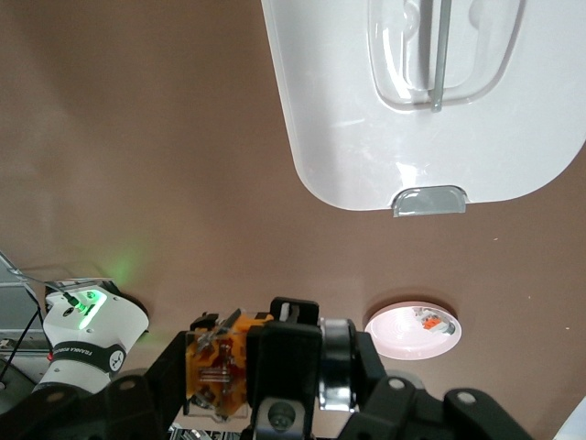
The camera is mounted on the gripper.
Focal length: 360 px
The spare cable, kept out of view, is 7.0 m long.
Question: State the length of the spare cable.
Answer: 7.0 m

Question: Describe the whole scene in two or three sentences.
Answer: A brown surface holds a large white plastic container with a translucent grey clip and a small round pinkish dish with something orange on it. Black gripper parts with an orange and a silver component reach in from the bottom edge. At the lower left is a white and black piece of robotic equipment with a glowing green light.

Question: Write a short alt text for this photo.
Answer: A robot gripper over a brown surface with a white lidded container and a small pinkish dish.

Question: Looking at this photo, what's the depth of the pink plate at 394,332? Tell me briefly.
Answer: Estimated at 0.710 m.

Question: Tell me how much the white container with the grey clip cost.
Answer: The photo doesn't show its price.

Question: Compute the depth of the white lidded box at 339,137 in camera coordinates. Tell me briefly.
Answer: Close to 0.298 m.

